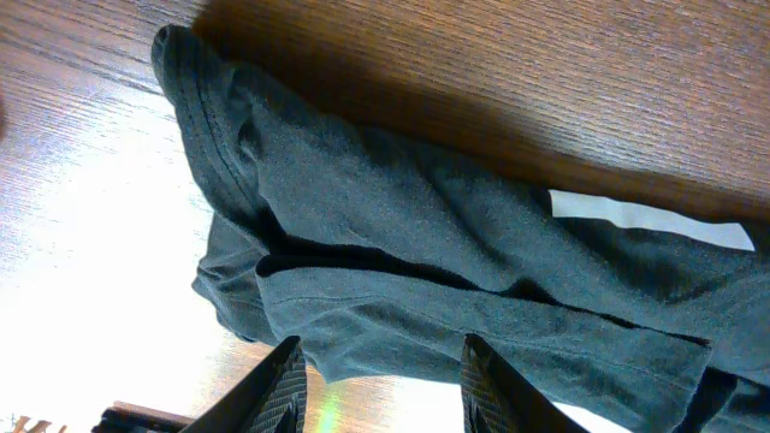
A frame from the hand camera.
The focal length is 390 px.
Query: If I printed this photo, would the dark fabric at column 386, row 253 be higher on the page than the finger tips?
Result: yes
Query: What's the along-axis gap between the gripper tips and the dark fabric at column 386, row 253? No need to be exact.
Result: approximately 3 in
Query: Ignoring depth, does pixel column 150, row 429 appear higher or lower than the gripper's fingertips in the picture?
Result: lower
